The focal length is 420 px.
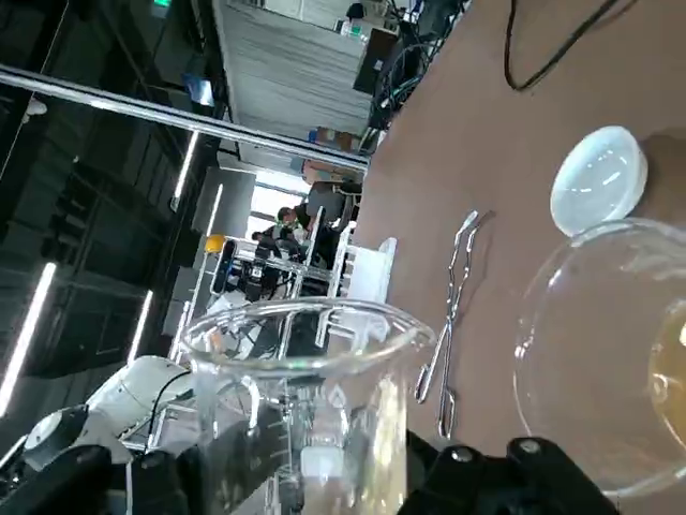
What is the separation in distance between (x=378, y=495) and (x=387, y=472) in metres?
0.02

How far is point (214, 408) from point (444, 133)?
2.038 feet

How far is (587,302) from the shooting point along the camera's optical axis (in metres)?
0.24

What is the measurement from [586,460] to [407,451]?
0.16 m

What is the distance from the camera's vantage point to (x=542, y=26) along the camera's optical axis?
408mm

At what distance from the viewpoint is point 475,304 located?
1.359ft

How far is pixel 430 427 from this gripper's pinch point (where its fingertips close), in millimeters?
337

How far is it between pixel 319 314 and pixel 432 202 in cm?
50.8

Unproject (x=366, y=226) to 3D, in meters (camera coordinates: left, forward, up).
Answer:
(-0.058, 1.122, 0.087)

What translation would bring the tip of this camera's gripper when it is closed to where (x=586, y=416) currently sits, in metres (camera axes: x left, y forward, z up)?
(-0.139, 0.066, -0.030)

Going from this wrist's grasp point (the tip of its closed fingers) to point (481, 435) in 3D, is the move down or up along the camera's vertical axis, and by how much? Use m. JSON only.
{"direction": "down", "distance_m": 0.094}

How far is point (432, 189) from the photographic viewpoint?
634 mm

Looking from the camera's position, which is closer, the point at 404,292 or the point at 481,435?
the point at 481,435

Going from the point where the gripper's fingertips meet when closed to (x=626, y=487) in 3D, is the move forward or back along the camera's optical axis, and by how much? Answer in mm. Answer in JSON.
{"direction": "forward", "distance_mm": 29}

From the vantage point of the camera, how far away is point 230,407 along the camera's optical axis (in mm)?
97

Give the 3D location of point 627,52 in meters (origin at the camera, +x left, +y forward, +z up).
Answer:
(-0.194, 0.282, 0.142)

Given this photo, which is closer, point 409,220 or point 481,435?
point 481,435

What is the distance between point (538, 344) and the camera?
0.28m

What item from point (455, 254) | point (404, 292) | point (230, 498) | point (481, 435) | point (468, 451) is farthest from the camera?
point (404, 292)

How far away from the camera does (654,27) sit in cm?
26.4

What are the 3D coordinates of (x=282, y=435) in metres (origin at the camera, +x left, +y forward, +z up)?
(0.015, 0.098, -0.041)

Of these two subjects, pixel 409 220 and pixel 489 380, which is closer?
pixel 489 380

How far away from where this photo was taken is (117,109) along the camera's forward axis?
1.25 metres

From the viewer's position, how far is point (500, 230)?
15.72 inches

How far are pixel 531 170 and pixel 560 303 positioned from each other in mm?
154

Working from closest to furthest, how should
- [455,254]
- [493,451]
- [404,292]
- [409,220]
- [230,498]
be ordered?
[230,498]
[493,451]
[455,254]
[404,292]
[409,220]

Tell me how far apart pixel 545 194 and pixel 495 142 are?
139mm
